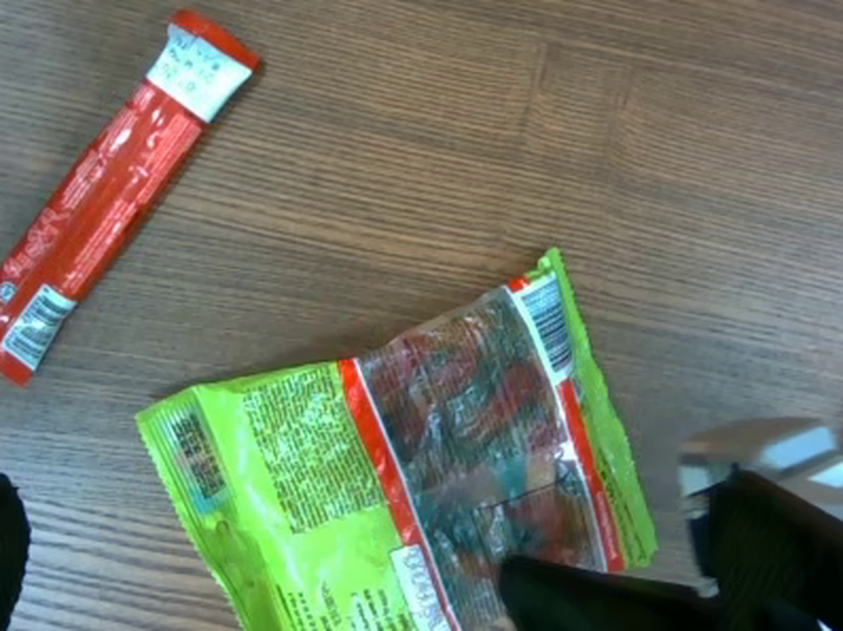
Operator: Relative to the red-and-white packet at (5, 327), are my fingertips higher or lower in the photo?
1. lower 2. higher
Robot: 1
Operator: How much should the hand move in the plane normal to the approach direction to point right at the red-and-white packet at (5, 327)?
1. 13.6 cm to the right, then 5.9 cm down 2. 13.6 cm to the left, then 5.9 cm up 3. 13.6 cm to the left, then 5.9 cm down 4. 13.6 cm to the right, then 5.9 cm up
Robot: 3
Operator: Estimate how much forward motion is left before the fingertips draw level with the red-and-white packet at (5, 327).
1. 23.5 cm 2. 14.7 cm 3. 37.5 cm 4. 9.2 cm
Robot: 2
